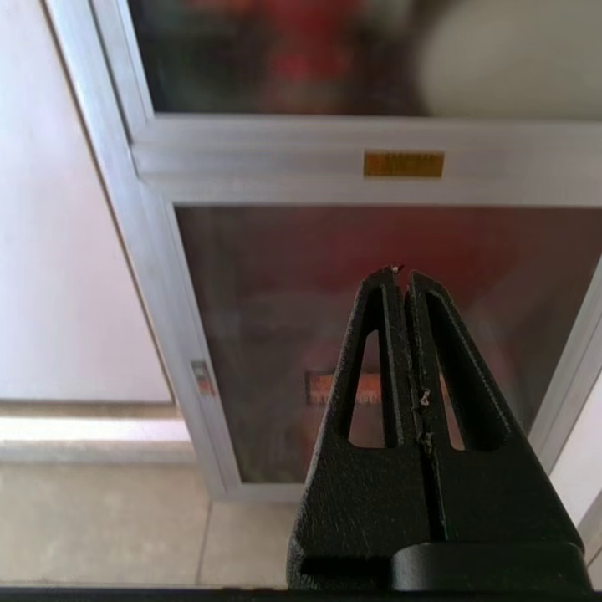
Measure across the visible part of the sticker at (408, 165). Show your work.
Physical span: about 9.2 cm
Opposite edges: (364, 165), (443, 165)
Span in the image = 443 - 364 = 79 px
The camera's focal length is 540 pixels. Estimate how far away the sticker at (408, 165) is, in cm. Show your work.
Distance = focal length * physical span / span in the image = 540 * 9.2 / 79 = 62.9 cm
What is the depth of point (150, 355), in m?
1.136
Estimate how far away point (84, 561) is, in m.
1.161
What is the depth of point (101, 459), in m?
1.317
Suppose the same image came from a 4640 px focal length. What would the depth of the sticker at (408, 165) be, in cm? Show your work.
Distance = focal length * physical span / span in the image = 4640 * 9.2 / 79 = 540.4 cm
